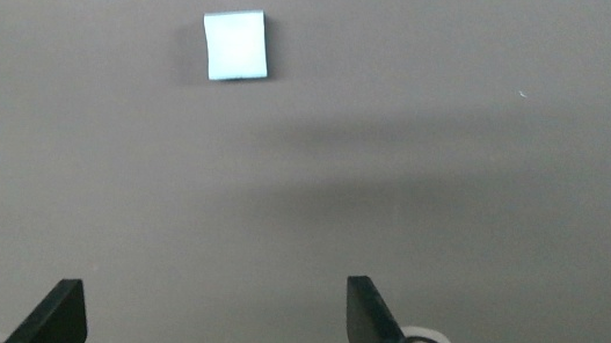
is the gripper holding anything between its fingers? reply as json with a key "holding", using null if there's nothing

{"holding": null}

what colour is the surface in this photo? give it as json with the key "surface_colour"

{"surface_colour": "grey"}

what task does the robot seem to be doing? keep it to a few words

maybe reaching for a small block

distance from fingertips to the blue block at (x=235, y=45)? Measure in centimetres. Tell me briefly.

Around 31.9 cm, I'd say.

